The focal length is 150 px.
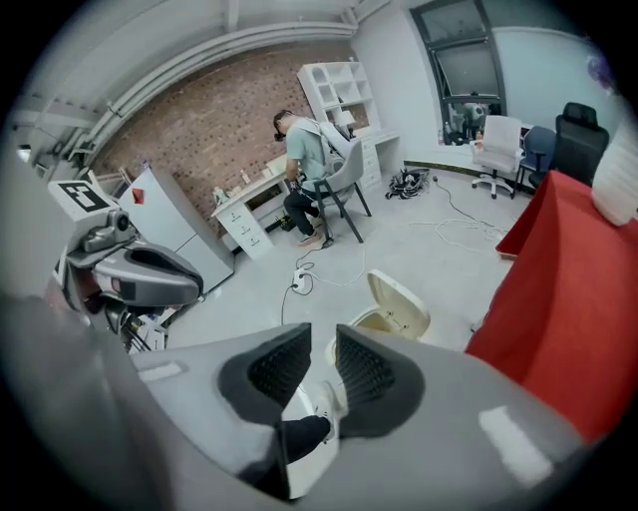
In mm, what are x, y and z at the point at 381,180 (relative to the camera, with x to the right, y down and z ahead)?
(887, -1070, 2044)

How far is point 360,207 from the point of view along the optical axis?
1.806 metres

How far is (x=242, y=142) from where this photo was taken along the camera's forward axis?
5.184 ft

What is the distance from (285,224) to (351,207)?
0.949 meters

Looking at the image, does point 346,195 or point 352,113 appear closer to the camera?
point 346,195

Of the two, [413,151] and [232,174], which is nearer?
[232,174]

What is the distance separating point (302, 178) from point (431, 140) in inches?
85.14

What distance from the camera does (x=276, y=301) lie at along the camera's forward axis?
120.3 cm

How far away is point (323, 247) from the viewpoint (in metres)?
1.472

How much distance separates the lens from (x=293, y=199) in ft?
4.233

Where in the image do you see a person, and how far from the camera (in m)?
(304, 159), 1.047 m

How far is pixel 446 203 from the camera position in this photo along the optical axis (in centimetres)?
129.0

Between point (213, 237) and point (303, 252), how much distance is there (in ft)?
4.295

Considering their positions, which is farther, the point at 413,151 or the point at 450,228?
the point at 413,151

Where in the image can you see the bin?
(393,310)

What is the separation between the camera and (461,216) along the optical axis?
1094mm

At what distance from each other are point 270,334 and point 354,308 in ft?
3.073

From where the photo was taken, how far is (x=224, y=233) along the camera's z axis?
2006mm

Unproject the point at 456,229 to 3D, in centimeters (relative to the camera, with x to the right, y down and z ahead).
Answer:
(114.3, -19.4, 102.8)
